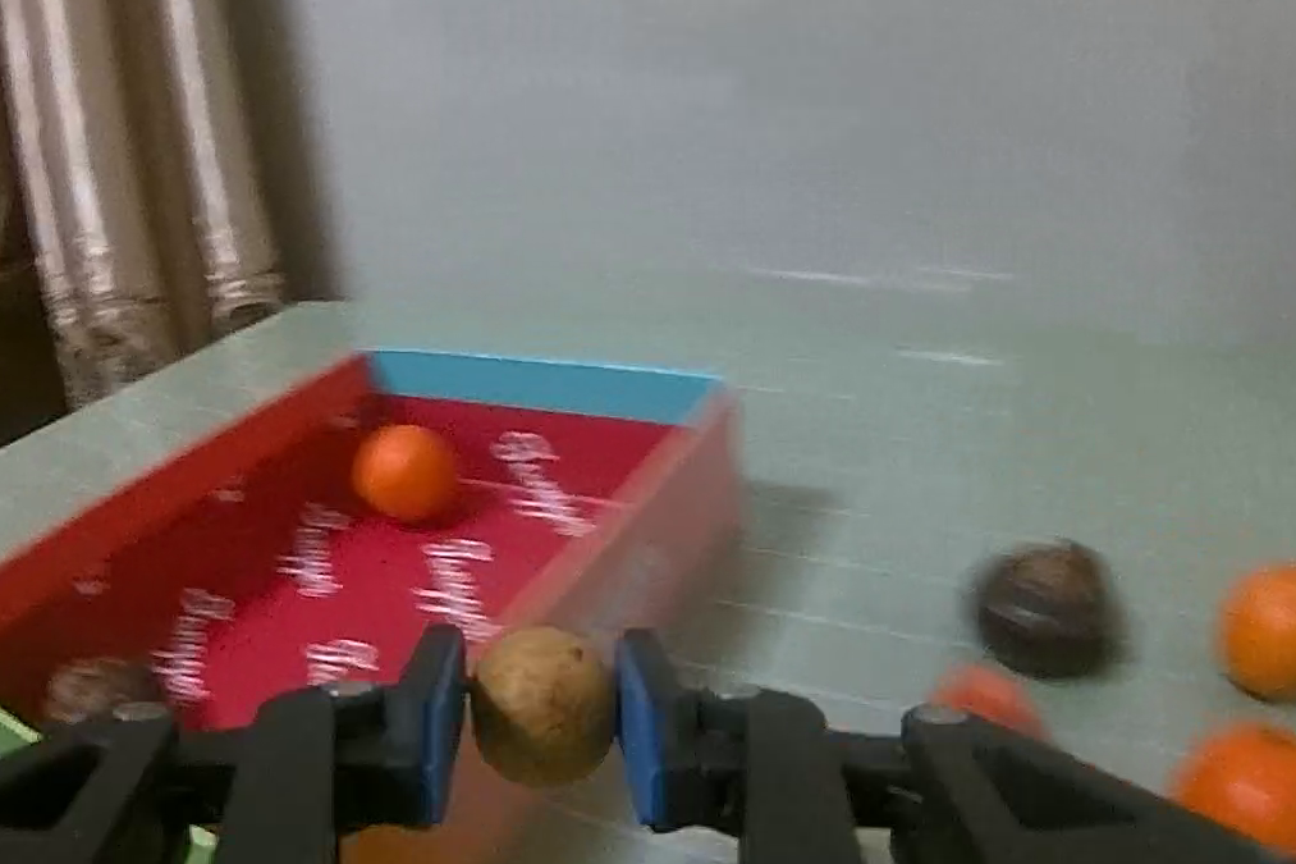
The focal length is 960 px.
Input: Turn the picture upside down. Is the dark brown fruit at pixel 1043,603 now to the left or right of the round tan-brown fruit at pixel 545,689?
a. right
b. left
Output: b
Input: Which way could the round tan-brown fruit at pixel 545,689 slide in the image and risk hitting the dark brown fruit at pixel 1043,603, right or left?
a. right
b. left
Output: a
Input: With two side-by-side cameras at this spot, which would have the smaller pixel offset between views: the tiny orange fruit at pixel 403,470 or the round tan-brown fruit at pixel 545,689?
a. the round tan-brown fruit
b. the tiny orange fruit
Output: b
Input: Cropping away the half of the image without the tiny orange fruit at pixel 403,470, which half would be kept, right or left?
a. right
b. left
Output: b
Input: Suppose a depth sensor read the round tan-brown fruit at pixel 545,689 as exactly as far away as the dark brown fruit at pixel 1043,603, and the reading for the dark brown fruit at pixel 1043,603 was accurate. Was the reading for the round tan-brown fruit at pixel 545,689 too low or too high?
a. too high
b. too low
Output: a
